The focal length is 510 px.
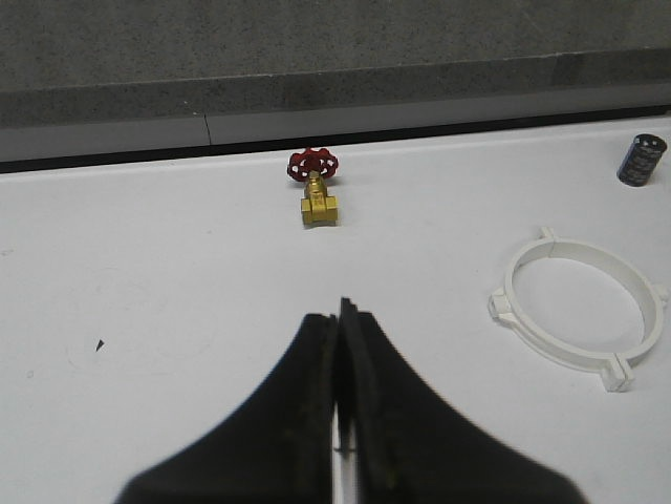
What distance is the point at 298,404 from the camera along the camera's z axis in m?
0.080

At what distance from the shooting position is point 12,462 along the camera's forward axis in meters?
0.350

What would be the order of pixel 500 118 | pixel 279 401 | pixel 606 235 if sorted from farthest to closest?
pixel 500 118, pixel 606 235, pixel 279 401

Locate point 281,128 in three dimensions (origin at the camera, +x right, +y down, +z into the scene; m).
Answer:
(-0.061, -0.111, 0.572)

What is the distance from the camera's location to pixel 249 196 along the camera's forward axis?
1.734 feet

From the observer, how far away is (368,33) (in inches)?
22.18

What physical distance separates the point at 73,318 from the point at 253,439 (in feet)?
1.371

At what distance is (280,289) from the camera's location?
17.64 inches

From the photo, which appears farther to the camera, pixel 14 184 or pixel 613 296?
pixel 14 184

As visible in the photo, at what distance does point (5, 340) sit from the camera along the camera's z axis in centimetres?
41.5

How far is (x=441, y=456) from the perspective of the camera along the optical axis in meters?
0.065

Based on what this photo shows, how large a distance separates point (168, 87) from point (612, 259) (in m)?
0.439

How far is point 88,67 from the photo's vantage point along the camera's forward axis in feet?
1.694

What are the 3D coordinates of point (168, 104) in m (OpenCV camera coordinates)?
(-0.169, -0.124, 0.519)

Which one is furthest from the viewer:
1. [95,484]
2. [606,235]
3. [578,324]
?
[606,235]

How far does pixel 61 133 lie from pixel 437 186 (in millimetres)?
398

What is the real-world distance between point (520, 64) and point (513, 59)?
12 mm

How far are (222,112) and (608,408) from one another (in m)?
0.439

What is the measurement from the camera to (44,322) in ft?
1.400

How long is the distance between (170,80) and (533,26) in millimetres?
387

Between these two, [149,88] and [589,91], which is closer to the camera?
[149,88]

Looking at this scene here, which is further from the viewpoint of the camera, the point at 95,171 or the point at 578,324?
the point at 95,171

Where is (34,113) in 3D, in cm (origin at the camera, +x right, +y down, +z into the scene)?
(-29.8, -11.3, 51.0)
